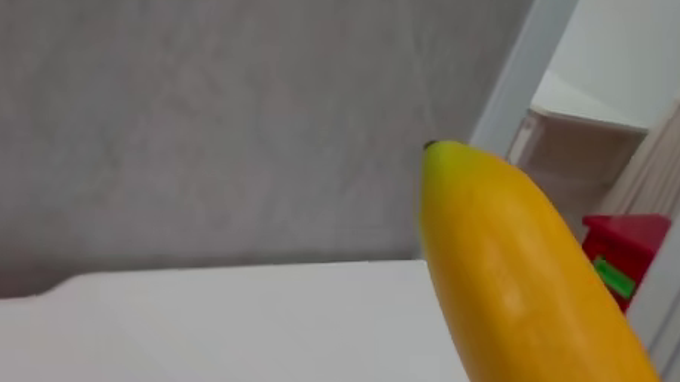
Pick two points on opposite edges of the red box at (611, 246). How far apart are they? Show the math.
Physical span ≈ 11.7 cm
Edges: (588, 234), (647, 265)
Span in pixels = √((647 − 588)² + (265 − 234)²) = 67 px
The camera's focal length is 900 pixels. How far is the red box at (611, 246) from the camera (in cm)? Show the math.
Distance = focal length × physical span ÷ span in pixels = 900 × 11.7 ÷ 67 = 157.2 cm
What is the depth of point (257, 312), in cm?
66.1
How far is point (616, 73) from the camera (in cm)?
203.3
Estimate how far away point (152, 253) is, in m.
0.658
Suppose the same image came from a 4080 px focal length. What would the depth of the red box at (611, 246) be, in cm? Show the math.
Distance = focal length × physical span ÷ span in pixels = 4080 × 11.7 ÷ 67 = 712.5 cm
